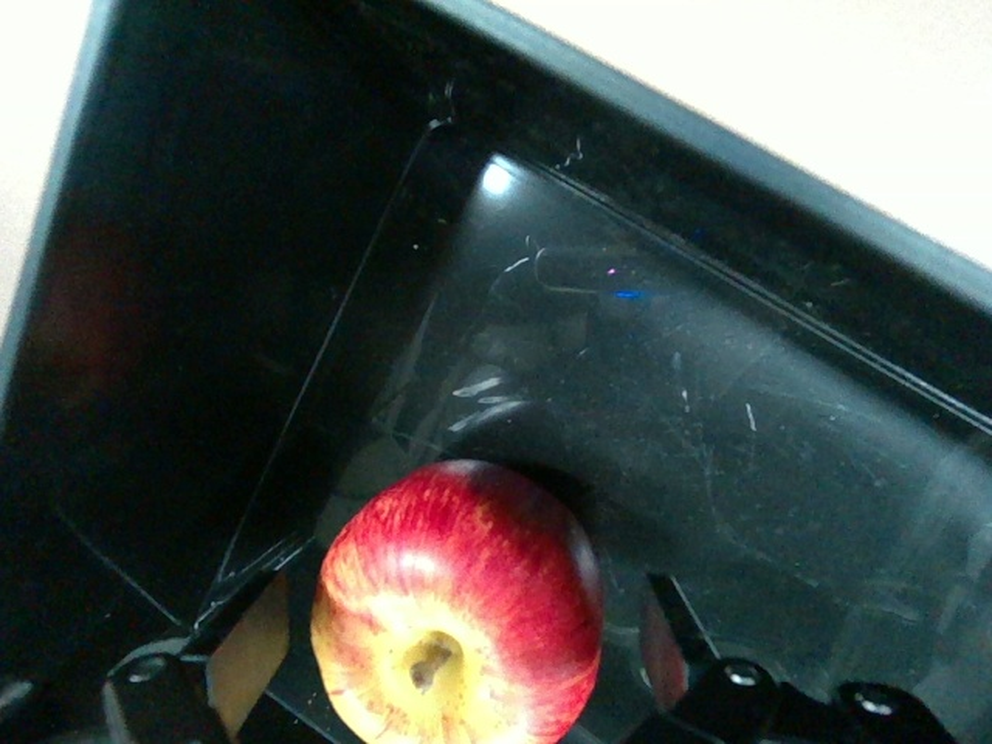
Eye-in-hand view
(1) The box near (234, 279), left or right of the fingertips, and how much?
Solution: My estimate is 52 mm to the left.
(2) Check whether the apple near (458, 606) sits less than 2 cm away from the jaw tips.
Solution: No.
